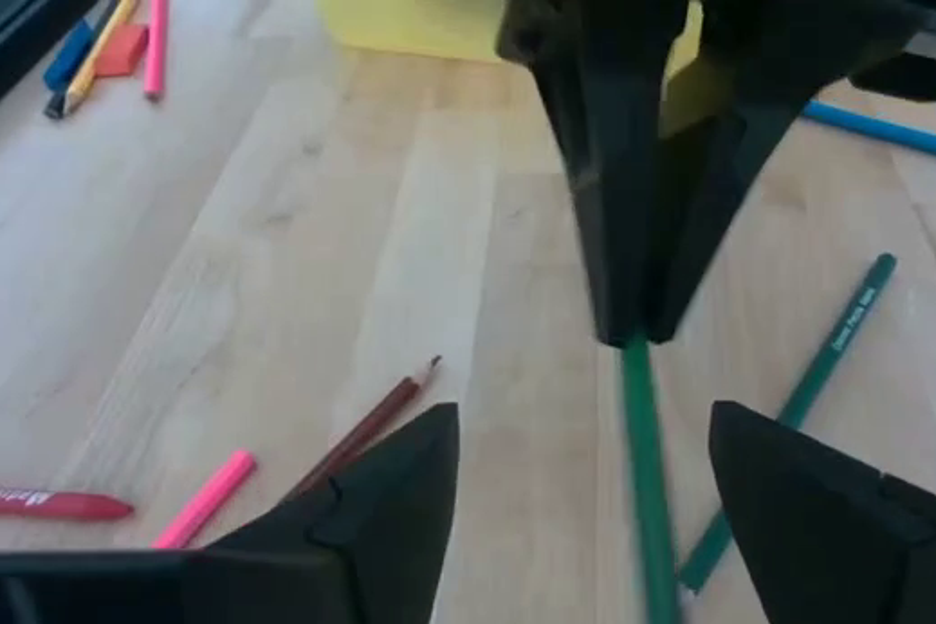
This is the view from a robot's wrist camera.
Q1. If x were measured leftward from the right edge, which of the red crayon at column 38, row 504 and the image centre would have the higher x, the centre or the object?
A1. the object

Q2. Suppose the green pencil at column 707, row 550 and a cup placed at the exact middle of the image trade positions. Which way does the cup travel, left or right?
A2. right

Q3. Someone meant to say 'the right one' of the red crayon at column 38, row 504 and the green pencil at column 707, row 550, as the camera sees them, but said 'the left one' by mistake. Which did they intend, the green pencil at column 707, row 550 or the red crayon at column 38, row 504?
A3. the green pencil

